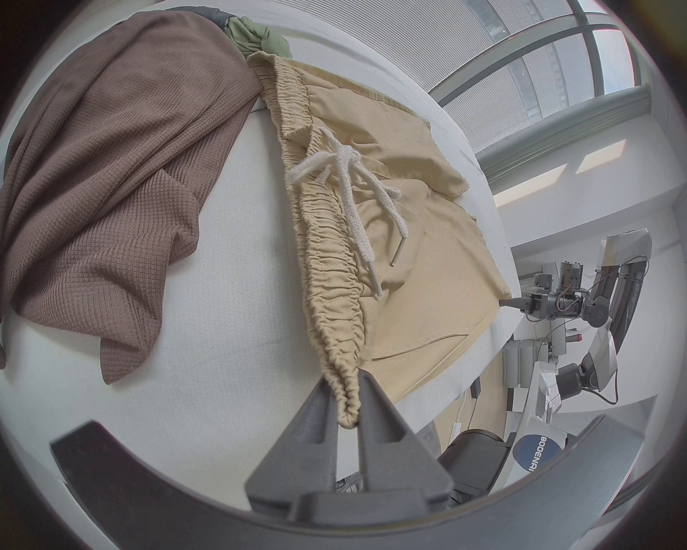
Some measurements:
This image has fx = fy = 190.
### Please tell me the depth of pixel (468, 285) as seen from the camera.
28.9 cm or so.

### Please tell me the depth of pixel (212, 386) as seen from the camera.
8.4 cm or so.

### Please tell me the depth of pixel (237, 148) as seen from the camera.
12.5 cm or so.

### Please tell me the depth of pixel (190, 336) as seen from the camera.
8.5 cm or so.

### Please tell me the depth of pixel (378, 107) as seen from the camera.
26.0 cm or so.

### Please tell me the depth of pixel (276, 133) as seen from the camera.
15.0 cm or so.

